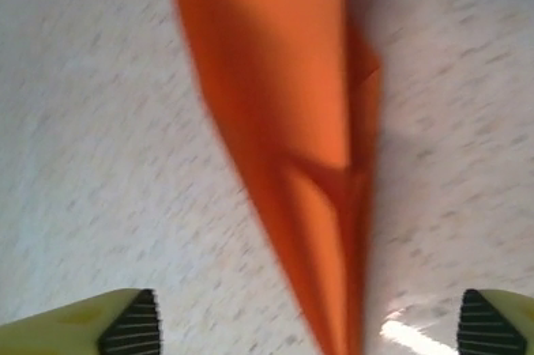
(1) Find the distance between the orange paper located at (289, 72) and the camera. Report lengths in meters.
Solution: About 0.187m.
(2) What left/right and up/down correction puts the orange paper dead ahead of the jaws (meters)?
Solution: Left: 0.006m, then up: 0.004m.
